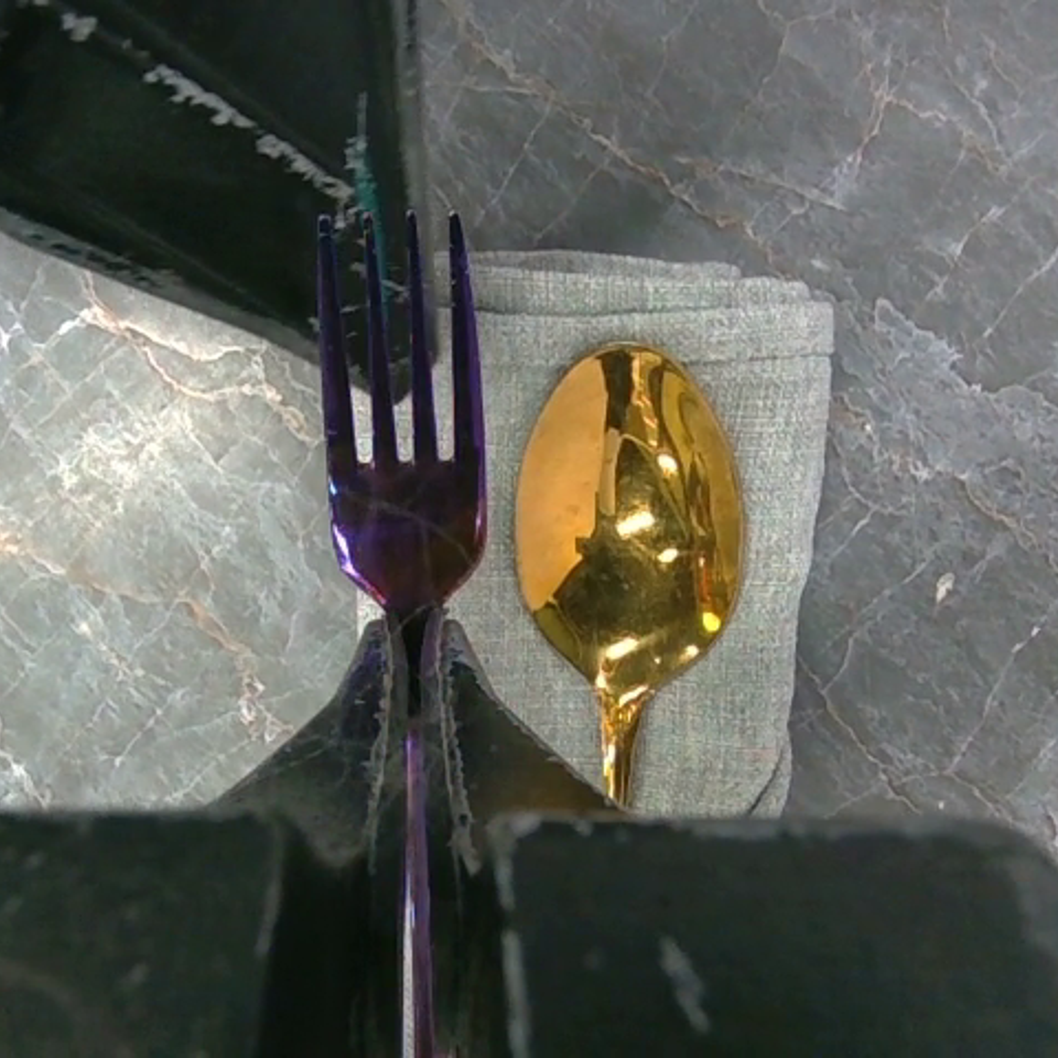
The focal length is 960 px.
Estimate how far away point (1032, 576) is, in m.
0.194
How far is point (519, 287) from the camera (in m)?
0.174
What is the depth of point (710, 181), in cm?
19.8
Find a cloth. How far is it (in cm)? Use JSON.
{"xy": [560, 303], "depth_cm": 17.1}
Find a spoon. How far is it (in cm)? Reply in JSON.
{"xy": [624, 508], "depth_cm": 16.9}
